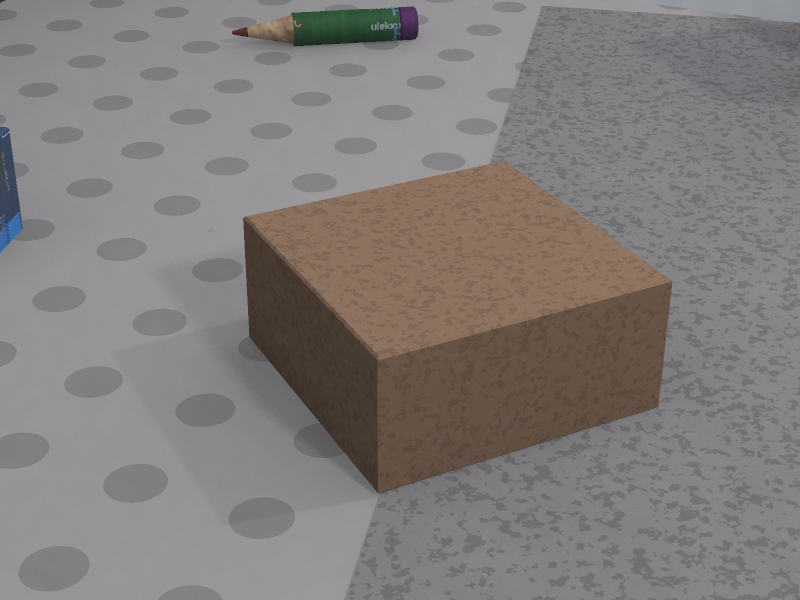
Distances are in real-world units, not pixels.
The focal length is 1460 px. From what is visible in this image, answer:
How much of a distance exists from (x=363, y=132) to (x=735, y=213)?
0.581 ft

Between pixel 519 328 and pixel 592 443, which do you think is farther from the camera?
pixel 592 443

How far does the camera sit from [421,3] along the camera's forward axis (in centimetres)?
84.0

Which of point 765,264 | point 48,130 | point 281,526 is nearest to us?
point 281,526

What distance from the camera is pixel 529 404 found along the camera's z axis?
0.45 metres

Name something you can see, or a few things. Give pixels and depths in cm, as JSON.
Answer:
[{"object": "box", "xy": [453, 319], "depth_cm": 43.1}]

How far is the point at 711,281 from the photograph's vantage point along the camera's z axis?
553mm

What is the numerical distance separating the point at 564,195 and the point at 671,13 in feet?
0.84

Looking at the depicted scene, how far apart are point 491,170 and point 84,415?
0.17 metres

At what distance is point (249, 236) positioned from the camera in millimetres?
489

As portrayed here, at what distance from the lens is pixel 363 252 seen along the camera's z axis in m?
0.47

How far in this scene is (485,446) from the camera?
44.8 cm

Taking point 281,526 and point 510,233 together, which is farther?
point 510,233

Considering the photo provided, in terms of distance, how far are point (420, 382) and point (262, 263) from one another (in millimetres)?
86

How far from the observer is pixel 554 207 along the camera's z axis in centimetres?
49.7

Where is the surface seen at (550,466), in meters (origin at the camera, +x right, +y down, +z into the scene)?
(0.046, 0.051, 0.450)

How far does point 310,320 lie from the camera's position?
1.491 feet

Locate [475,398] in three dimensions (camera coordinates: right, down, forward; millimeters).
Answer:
(23, 30, 437)
